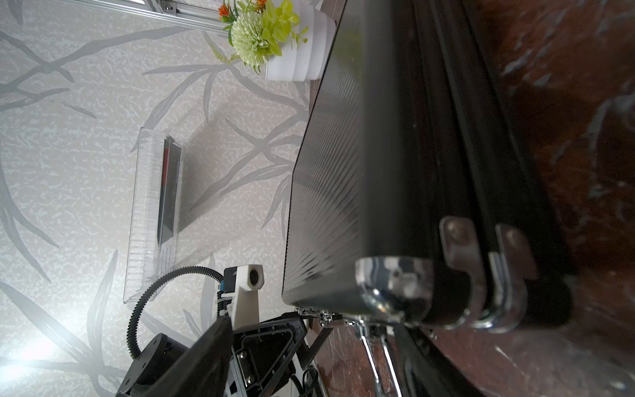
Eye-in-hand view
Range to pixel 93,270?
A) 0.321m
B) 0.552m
B
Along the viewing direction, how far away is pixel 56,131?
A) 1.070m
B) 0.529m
B
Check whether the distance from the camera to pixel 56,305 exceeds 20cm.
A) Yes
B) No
A
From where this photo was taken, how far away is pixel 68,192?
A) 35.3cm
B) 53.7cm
B
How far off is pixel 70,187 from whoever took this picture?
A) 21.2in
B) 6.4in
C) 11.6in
A
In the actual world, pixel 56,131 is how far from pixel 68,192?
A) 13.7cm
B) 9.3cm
A
